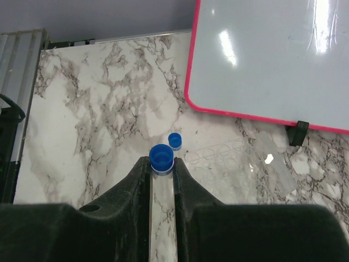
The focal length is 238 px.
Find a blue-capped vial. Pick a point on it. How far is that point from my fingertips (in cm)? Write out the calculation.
Where the fingertips would meet: pixel (162, 162), depth ≈ 14.9 cm
Blue-capped vial: pixel (161, 157), depth ≈ 12.7 cm
Forward = object depth - fingertip depth = 12.7 - 14.9 = -2.2 cm
Right of the fingertips ≈ 0.0 cm
Down from the fingertips ≈ -0.6 cm
Straight-line distance = √(forward² + right² + down²) = √((-2.2)² + 0.0² + (-0.6)²) = 2.3 cm
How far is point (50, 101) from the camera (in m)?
0.362
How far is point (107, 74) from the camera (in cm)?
39.1
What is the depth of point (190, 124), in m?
0.335
